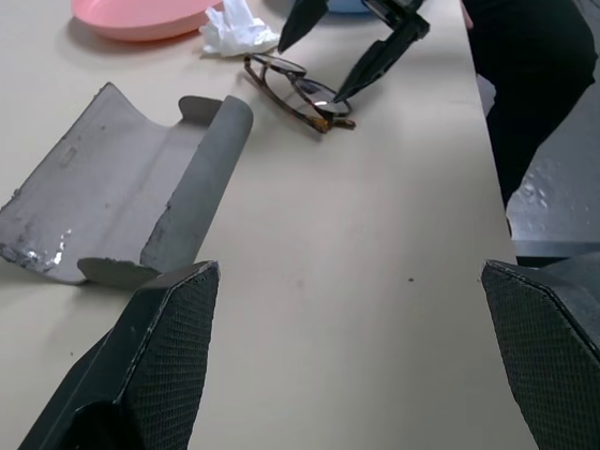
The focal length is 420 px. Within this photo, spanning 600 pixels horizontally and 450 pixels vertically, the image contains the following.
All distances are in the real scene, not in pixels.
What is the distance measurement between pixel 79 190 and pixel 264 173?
4.73 inches

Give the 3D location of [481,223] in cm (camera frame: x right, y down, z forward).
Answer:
(10.7, -0.1, 24.8)

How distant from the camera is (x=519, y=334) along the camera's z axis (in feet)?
0.272

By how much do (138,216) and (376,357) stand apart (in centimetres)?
16.9

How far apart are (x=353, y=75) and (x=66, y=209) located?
209mm

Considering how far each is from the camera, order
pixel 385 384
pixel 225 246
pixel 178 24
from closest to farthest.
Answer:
pixel 385 384 < pixel 225 246 < pixel 178 24

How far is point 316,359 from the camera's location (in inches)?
8.04

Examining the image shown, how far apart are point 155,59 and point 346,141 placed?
231 millimetres

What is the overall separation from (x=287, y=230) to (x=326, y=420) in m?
0.113

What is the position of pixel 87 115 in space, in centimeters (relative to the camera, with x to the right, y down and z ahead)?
(-14.5, -7.5, 29.5)

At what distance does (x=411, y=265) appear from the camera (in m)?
0.234

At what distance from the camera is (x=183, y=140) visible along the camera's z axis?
1.056 feet

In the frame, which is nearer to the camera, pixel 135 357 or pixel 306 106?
pixel 135 357

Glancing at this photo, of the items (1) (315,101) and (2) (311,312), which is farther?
(1) (315,101)

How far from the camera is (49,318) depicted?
24.0 cm

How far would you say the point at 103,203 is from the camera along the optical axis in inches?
11.01

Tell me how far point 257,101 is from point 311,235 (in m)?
0.150

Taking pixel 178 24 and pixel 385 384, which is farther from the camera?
pixel 178 24

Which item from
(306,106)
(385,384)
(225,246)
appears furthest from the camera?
(306,106)

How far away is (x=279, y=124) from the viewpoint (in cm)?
32.9

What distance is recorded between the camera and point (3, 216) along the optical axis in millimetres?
242

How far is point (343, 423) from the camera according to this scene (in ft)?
0.601

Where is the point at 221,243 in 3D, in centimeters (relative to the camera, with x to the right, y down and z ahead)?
(-4.8, 1.1, 25.9)
